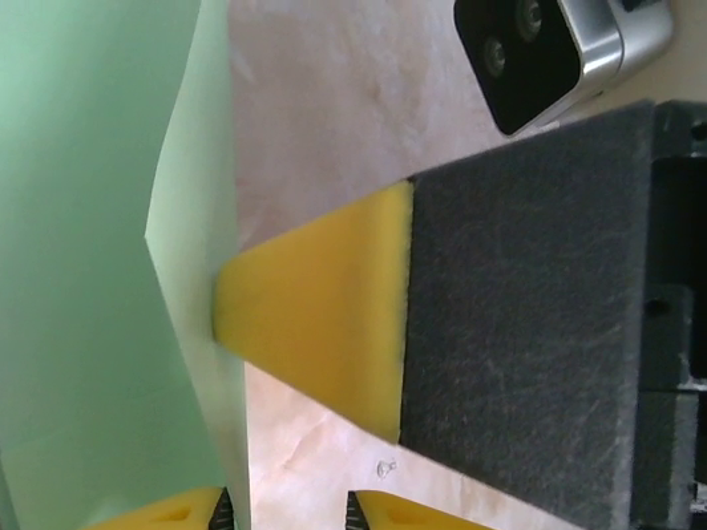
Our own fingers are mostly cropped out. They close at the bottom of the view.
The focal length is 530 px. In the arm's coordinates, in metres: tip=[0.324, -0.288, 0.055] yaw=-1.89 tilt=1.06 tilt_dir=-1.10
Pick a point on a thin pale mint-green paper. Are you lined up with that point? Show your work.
Thin pale mint-green paper: pixel (43, 100)
Where the gripper would land if lowered vertically: (290, 514)
Offset right in the image ~ -0.036 m
Offset up in the image ~ 0.081 m
Image right, in the arm's axes = (cos(yaw), sin(yaw)) = (cos(-1.89), sin(-1.89)) = (-0.314, -0.949)
Image up, in the arm's axes = (-sin(yaw), cos(yaw)) = (0.949, -0.314)
Move = offset right * image right + offset up * image up = -0.036 * (-0.314, -0.949) + 0.081 * (0.949, -0.314) = (0.088, 0.009) m
Goal = tip + move = (0.324, -0.288) + (0.088, 0.009) = (0.412, -0.279) m
Length of the move = sqrt(0.088**2 + 0.009**2) = 0.088 m
Lined up (within 0.02 m)? 0.088 >= 0.02, so no
